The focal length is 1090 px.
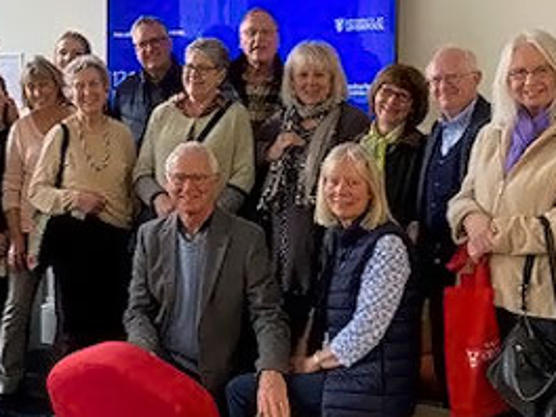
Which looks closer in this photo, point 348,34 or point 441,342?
point 441,342

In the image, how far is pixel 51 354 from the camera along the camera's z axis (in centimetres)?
493

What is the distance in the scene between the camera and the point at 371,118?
12.4 ft

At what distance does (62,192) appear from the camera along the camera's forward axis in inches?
158

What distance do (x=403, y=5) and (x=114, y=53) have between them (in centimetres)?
160

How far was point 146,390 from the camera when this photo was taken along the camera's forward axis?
6.66 feet

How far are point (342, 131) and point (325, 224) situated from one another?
1.92 feet

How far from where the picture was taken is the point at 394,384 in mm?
2940

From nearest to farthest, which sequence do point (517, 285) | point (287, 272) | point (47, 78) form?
point (517, 285) → point (287, 272) → point (47, 78)

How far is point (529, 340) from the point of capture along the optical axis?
2.94 meters

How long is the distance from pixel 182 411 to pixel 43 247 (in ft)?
7.41

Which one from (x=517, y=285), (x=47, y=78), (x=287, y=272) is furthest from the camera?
(x=47, y=78)

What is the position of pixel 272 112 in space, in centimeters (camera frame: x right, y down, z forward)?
(-2, -36, 409)

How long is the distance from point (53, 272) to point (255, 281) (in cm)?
119

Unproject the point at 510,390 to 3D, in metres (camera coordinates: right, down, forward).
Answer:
(0.60, 0.47, 2.94)

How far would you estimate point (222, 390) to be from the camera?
3278 mm

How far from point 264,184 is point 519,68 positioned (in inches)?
42.4

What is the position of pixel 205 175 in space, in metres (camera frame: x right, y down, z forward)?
(-0.22, -0.10, 3.21)

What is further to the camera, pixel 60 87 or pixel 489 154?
pixel 60 87

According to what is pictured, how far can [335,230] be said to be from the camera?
3.09 metres

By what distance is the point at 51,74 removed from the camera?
4378 millimetres

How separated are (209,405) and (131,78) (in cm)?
262
